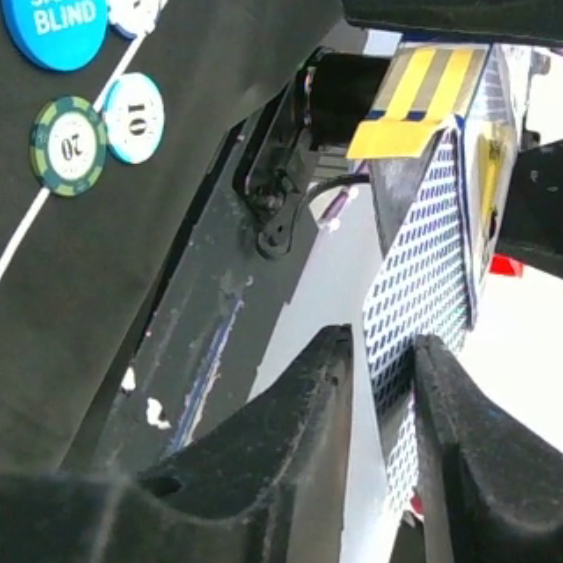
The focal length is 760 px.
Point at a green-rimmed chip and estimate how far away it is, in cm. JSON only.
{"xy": [71, 138], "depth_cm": 30.7}
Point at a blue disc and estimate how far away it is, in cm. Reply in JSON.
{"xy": [55, 6], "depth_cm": 28.6}
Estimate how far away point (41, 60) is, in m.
0.284
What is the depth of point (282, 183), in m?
0.480
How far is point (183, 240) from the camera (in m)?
0.408
